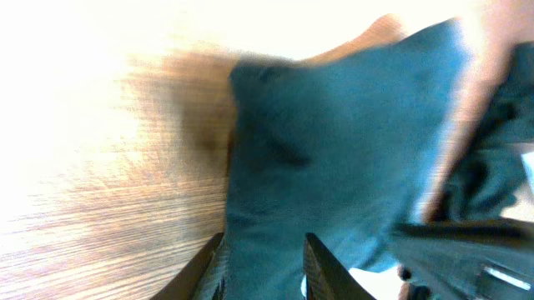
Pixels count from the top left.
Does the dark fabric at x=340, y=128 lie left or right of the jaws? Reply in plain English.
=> Looks like right.
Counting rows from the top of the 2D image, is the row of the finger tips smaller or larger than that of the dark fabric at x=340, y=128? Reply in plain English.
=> The row number is larger for the finger tips.
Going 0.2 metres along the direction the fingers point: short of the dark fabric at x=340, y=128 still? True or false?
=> false
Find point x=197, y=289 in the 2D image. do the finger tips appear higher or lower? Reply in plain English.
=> The finger tips are higher in the 2D image.
